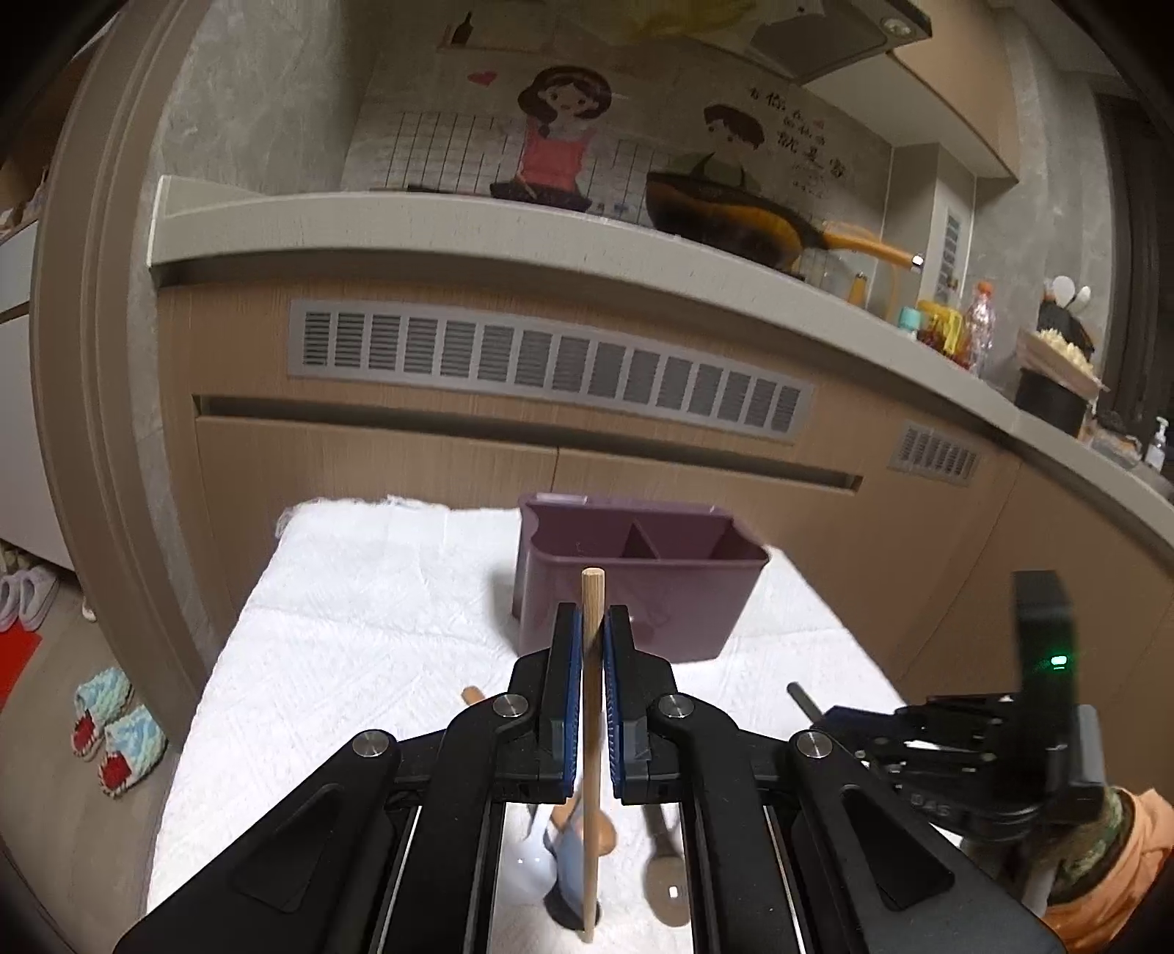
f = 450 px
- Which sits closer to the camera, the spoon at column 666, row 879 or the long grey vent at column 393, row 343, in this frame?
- The closer one is the spoon.
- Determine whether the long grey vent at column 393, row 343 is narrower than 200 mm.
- yes
